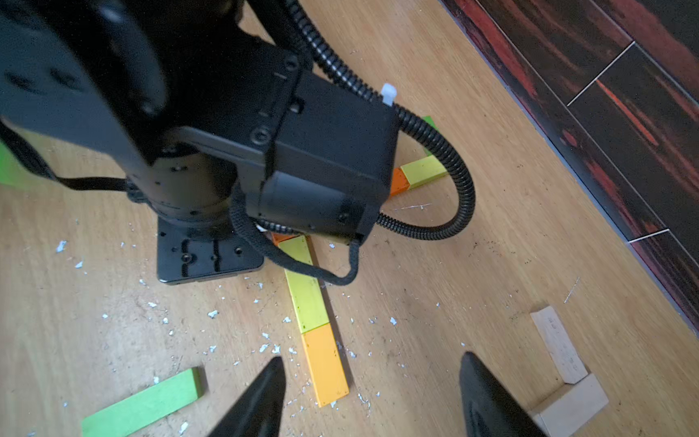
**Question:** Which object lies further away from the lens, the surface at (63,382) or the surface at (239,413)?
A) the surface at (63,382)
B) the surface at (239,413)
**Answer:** A

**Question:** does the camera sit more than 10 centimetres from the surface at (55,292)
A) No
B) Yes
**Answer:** B

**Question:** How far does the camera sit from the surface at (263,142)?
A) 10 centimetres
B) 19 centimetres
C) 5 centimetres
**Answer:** A

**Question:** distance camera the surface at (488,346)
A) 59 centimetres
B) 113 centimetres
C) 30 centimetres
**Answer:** C

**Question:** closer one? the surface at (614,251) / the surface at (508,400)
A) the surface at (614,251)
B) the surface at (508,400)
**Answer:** B

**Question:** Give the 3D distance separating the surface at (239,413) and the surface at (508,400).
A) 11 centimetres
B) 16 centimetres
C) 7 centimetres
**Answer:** C

